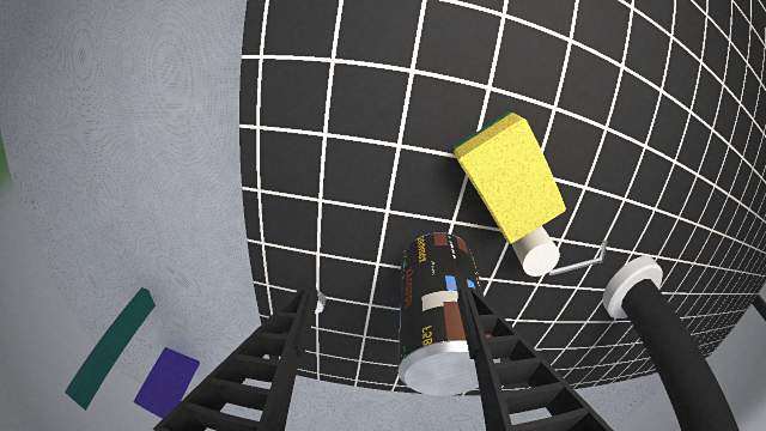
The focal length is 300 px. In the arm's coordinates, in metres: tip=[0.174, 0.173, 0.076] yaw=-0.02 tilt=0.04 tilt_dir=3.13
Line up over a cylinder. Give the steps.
Cylinder: at (536, 253)
Going straight down, the gripper lands at: (395, 180)
Error right in the picture: about 0.119 m
Error up in the picture: about -0.044 m
Picture right, in the arm's axes = (cos(yaw), sin(yaw)) = (cos(-0.02), sin(-0.02)) = (1.000, -0.020)
Picture up, in the arm's axes = (-sin(yaw), cos(yaw)) = (0.020, 1.000)
Move = error right * picture right + error up * picture up = 0.119 * (1.000, -0.020) + (-0.044) * (0.020, 1.000) = (0.118, -0.046) m
Goal = tip + move = (0.174, 0.173) + (0.118, -0.046) = (0.292, 0.127) m
Length of the move = sqrt(0.118^2 + (-0.046)^2) = 0.127 m
Already lined up (within 0.02 m)? 0.127 >= 0.02, so no
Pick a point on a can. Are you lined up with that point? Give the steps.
Can: at (436, 316)
Going straight down, the gripper lands at: (395, 180)
Error right in the picture: about 0.029 m
Error up in the picture: about -0.046 m
Picture right, in the arm's axes = (cos(yaw), sin(yaw)) = (cos(-0.02), sin(-0.02)) = (1.000, -0.020)
Picture up, in the arm's axes = (-sin(yaw), cos(yaw)) = (0.020, 1.000)
Move = error right * picture right + error up * picture up = 0.029 * (1.000, -0.020) + (-0.046) * (0.020, 1.000) = (0.028, -0.047) m
Goal = tip + move = (0.174, 0.173) + (0.028, -0.047) = (0.202, 0.126) m
Length of the move = sqrt(0.028^2 + (-0.047)^2) = 0.055 m
Lined up (within 0.02 m)? 0.055 >= 0.02, so no
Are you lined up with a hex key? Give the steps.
Hex key: at (582, 263)
Going straight down, the gripper lands at: (395, 180)
Error right in the picture: about 0.200 m
Error up in the picture: about -0.081 m
Picture right, in the arm's axes = (cos(yaw), sin(yaw)) = (cos(-0.02), sin(-0.02)) = (1.000, -0.020)
Picture up, in the arm's axes = (-sin(yaw), cos(yaw)) = (0.020, 1.000)
Move = error right * picture right + error up * picture up = 0.200 * (1.000, -0.020) + (-0.081) * (0.020, 1.000) = (0.198, -0.085) m
Goal = tip + move = (0.174, 0.173) + (0.198, -0.085) = (0.372, 0.088) m
Length of the move = sqrt(0.198^2 + (-0.085)^2) = 0.215 m
Lined up (within 0.02 m)? 0.215 >= 0.02, so no
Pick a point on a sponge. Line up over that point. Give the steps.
Sponge: at (511, 175)
Going straight down, the gripper lands at: (395, 180)
Error right in the picture: about 0.083 m
Error up in the picture: about 0.021 m
Picture right, in the arm's axes = (cos(yaw), sin(yaw)) = (cos(-0.02), sin(-0.02)) = (1.000, -0.020)
Picture up, in the arm's axes = (-sin(yaw), cos(yaw)) = (0.020, 1.000)
Move = error right * picture right + error up * picture up = 0.083 * (1.000, -0.020) + 0.021 * (0.020, 1.000) = (0.083, 0.019) m
Goal = tip + move = (0.174, 0.173) + (0.083, 0.019) = (0.257, 0.192) m
Length of the move = sqrt(0.083^2 + 0.019^2) = 0.085 m
Already lined up (within 0.02 m)? 0.085 >= 0.02, so no
